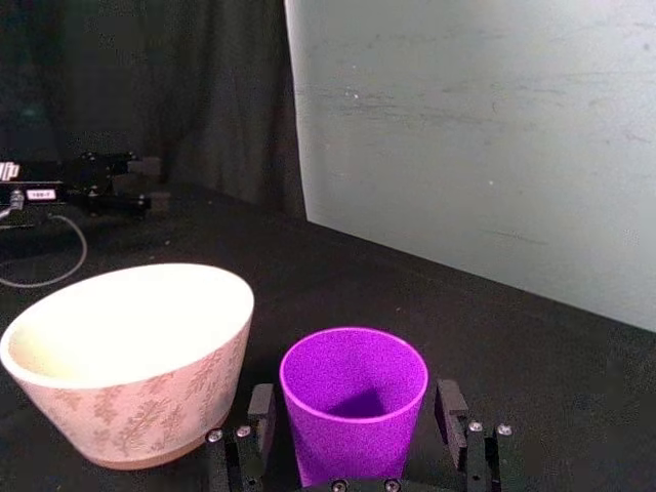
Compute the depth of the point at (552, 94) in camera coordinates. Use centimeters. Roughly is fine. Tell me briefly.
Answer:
The camera is 61 centimeters from the point at (552, 94).
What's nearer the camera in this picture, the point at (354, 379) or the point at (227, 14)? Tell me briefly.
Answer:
Going with the point at (354, 379).
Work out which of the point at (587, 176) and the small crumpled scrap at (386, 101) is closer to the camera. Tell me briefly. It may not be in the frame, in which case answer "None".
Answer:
None
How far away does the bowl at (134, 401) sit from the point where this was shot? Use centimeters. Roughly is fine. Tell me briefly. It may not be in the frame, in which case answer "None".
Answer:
Depth: 18 centimeters.
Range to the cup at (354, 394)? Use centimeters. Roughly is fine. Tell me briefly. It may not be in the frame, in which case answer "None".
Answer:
It's 22 centimeters away.
